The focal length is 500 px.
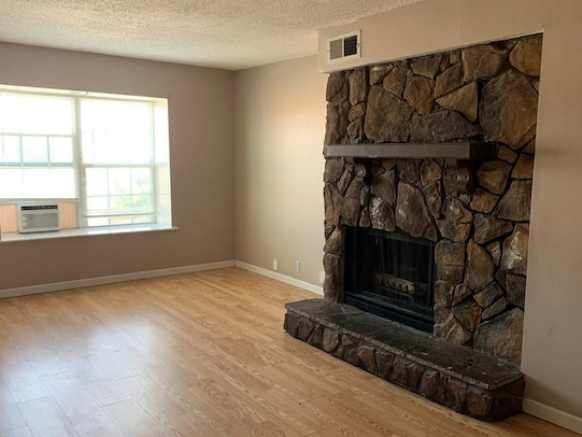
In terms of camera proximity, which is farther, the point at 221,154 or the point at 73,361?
the point at 221,154

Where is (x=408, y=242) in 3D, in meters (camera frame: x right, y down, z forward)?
(0.84, 0.17, 3.63)

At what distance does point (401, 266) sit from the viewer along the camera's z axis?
12.2 ft

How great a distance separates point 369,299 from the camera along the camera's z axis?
3.93 metres

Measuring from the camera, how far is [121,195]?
19.2ft

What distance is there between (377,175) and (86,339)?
8.27 feet

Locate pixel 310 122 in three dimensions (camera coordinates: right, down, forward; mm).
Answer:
(193, -964, 5069)

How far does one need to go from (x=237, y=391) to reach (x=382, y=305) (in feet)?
4.41

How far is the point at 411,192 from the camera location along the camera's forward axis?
11.4 feet

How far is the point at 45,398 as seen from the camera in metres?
2.87

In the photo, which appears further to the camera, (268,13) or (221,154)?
(221,154)

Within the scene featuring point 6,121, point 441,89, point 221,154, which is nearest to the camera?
point 441,89

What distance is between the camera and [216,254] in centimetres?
630

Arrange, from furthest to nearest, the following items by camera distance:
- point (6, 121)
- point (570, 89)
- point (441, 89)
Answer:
point (6, 121), point (441, 89), point (570, 89)

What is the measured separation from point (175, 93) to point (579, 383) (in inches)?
188

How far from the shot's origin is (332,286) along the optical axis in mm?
4146

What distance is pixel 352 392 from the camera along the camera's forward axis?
303 centimetres

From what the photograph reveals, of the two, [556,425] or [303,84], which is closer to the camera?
[556,425]

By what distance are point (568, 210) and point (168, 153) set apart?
14.1ft

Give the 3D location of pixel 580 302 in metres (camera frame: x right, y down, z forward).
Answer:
(1.47, 0.43, 2.59)

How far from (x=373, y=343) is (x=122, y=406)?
158 cm

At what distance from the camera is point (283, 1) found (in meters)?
3.31

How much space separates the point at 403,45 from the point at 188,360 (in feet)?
8.52
